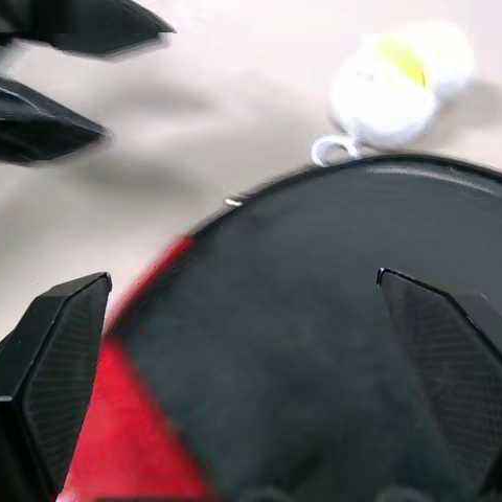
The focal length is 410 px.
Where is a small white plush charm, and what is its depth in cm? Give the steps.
Pixel: (390, 88)
Opposite edges: (364, 44), (435, 112)
Size in pixels = √((435 - 364)² + (112 - 44)²) = 98 px
True size ≈ 5.2 cm
Depth = focal length · true size / size in pixels = 410 · 5.2 / 98 = 21.8 cm
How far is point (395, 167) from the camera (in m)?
0.196
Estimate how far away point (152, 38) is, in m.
0.179
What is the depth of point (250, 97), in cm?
27.8
